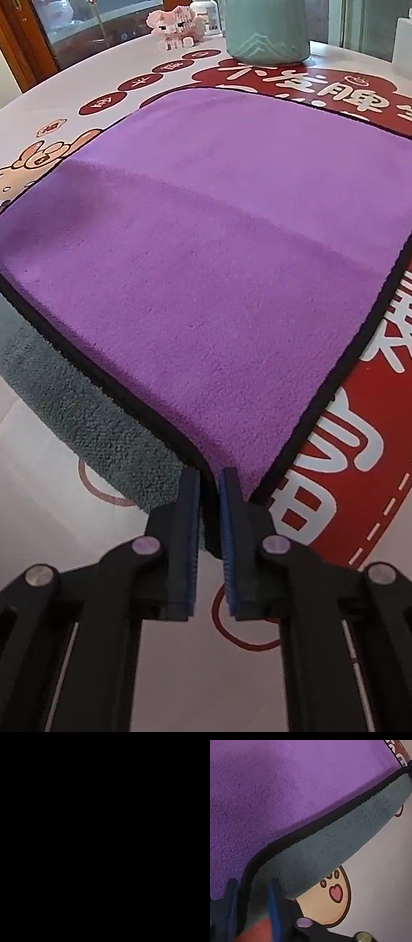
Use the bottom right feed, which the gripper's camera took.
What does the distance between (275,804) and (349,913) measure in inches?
4.65

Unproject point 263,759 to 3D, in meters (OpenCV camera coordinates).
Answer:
(-0.037, -0.069, 0.153)

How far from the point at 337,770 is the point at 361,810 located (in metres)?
0.046

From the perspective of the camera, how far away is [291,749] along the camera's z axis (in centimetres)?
16.9

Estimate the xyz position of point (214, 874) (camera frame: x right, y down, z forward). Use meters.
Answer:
(-0.065, 0.023, 0.122)

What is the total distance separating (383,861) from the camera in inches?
8.01

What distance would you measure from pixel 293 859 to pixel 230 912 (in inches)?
2.61

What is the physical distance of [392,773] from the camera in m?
0.237

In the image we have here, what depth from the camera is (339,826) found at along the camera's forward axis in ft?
0.548

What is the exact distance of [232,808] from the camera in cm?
13.5

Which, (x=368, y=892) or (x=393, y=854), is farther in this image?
(x=393, y=854)

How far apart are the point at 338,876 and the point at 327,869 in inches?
0.66

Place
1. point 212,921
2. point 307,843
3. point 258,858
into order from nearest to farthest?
point 212,921 → point 258,858 → point 307,843

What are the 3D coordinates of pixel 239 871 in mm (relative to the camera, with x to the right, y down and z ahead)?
(-50, 22, 130)

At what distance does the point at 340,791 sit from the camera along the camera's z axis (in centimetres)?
18.4

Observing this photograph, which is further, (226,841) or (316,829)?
(316,829)

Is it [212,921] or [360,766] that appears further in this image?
[360,766]

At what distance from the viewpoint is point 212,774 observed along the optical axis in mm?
131

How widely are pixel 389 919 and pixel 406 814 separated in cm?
13.0

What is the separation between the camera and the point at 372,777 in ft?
0.700

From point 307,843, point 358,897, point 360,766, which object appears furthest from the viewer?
point 360,766

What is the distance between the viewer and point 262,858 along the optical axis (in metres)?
0.128
